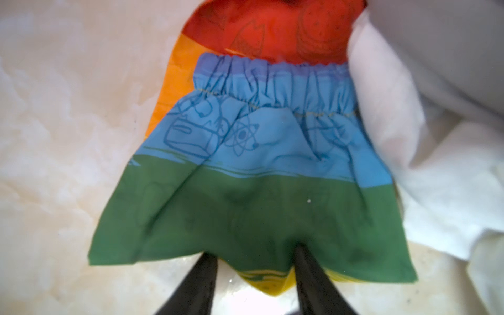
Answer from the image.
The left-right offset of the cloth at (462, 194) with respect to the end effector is 3.2 in to the right.
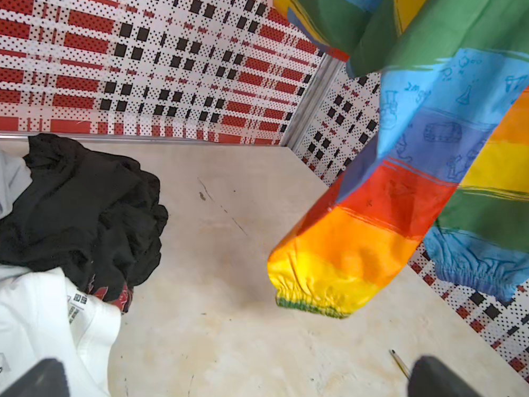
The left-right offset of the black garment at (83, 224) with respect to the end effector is 5.3 in to the left.
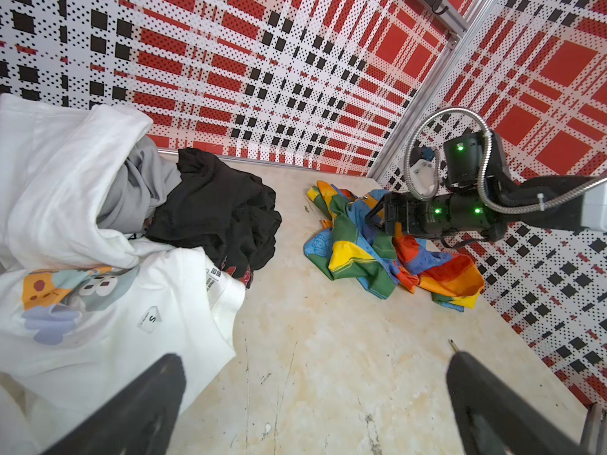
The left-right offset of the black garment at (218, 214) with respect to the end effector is 4.2 in to the left.
